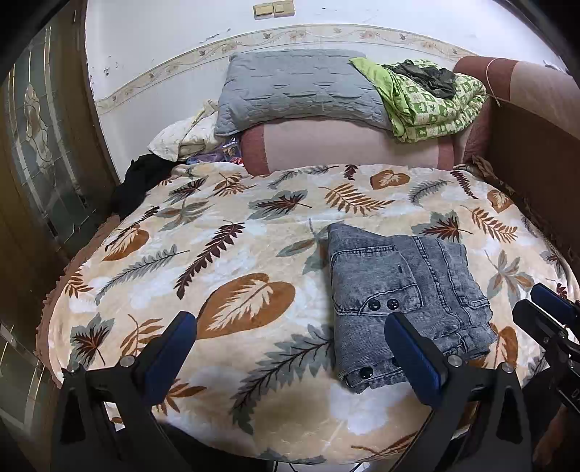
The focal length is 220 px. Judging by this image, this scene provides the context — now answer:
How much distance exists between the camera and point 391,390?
0.195m

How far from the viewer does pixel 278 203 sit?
1.755 ft

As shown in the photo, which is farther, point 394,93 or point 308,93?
point 308,93

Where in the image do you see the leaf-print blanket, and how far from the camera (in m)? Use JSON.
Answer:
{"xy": [236, 254], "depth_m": 0.404}

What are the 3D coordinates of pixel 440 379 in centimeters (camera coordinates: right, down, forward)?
(5.4, 4.6, 5.5)

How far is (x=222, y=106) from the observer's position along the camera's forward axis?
617 millimetres

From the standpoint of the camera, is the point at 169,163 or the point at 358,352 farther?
the point at 169,163

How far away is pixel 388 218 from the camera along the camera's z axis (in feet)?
1.444

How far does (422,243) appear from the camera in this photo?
0.983ft

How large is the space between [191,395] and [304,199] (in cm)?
47.6

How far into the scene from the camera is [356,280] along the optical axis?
26.2 cm

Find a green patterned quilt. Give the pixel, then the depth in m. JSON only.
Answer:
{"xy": [435, 102], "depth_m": 0.456}

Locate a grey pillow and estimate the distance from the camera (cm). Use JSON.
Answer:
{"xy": [301, 87], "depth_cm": 57.0}

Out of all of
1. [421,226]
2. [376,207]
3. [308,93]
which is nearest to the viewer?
[421,226]

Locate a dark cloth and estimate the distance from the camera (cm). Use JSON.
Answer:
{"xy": [141, 182], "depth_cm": 66.3}

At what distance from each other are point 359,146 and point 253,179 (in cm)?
36.8

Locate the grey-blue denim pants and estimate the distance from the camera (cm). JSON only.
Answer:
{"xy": [406, 291], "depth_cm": 23.5}

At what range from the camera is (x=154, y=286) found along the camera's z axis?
353 mm

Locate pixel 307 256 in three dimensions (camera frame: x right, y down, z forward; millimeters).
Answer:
(32, 13, 384)

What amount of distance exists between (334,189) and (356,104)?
0.312 meters

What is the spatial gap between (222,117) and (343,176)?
453 millimetres

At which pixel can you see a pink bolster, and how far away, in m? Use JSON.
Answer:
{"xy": [348, 145], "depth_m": 0.659}

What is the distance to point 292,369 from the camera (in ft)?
0.760
